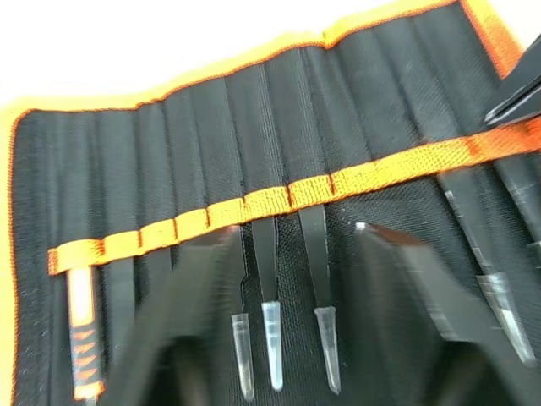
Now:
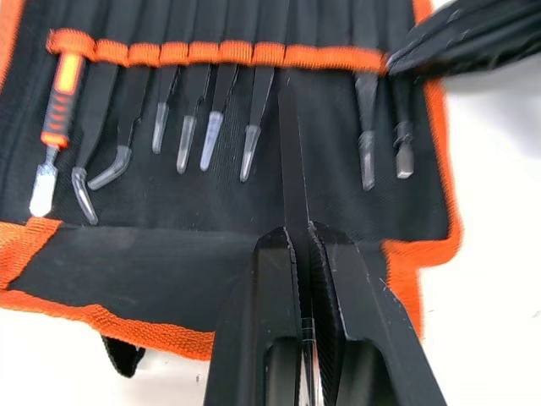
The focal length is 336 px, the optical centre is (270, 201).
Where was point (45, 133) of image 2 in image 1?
[77, 388]
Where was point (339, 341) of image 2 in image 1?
on the gripper
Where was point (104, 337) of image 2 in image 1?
out of view
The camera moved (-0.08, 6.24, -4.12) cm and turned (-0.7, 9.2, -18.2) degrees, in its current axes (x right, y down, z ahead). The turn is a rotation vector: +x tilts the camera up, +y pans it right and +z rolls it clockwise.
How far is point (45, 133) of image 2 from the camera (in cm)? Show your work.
Match in image 1: (77, 388)
Lens distortion: small
Corrected for the turn = (77, 388) rotated by (0.7, -9.2, 18.2) degrees = (-58, 320)
Parallax in y = 320 - 133 = 187 px
Pixels from centre = 320 - 201 = 119 px
Depth = (focal length * move down - pixels from centre * move ahead) / parallax = (336 * 6.24 - 119 * (-4.12)) / 187 = (2096.64 - (-490.28)) / 187 = 2586.92 / 187 = 13.8 cm
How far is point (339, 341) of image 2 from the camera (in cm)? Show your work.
Match in image 1: it moves with the camera, so can't triangulate
Depth by eye: about 5.8 cm
